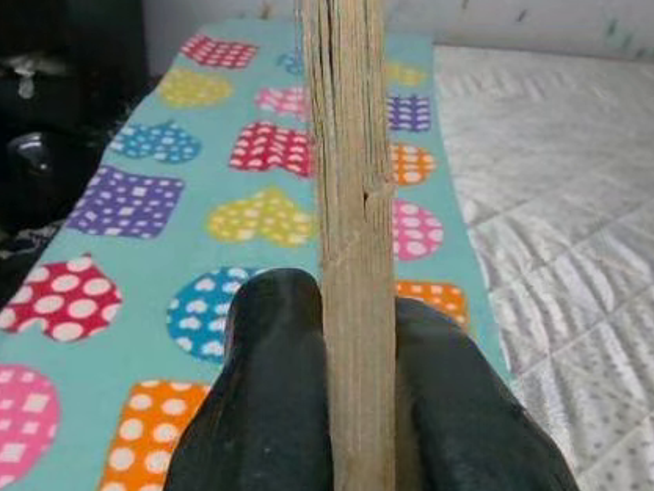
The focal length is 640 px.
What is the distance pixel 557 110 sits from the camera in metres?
1.090

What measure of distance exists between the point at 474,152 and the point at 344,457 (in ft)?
2.966

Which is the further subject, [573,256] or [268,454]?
[573,256]

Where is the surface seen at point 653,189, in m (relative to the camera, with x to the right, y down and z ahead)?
(0.442, -0.076, 0.882)

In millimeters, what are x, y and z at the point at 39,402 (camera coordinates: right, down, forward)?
(-233, 127, 503)

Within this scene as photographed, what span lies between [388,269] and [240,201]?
2.331ft

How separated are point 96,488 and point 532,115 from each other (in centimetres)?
89.0

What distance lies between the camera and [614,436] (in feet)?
1.706

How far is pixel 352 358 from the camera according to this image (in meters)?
0.071

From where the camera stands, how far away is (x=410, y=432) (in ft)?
0.211

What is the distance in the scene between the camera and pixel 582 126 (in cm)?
104.7

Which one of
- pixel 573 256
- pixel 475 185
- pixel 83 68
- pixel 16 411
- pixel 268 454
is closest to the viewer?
pixel 268 454

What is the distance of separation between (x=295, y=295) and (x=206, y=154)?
2.623ft

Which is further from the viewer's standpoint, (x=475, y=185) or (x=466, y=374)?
(x=475, y=185)

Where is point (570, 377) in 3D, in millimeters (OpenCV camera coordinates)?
(217, 118, 572)

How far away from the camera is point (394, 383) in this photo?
0.233ft

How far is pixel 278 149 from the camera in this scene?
2.906 ft

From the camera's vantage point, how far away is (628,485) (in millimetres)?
483

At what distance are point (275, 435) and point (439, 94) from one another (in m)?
1.101

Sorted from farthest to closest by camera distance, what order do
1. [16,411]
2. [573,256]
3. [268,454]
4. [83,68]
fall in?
[83,68] → [573,256] → [16,411] → [268,454]

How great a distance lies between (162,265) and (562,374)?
405 mm

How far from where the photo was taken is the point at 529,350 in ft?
1.961

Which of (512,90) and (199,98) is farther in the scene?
(512,90)
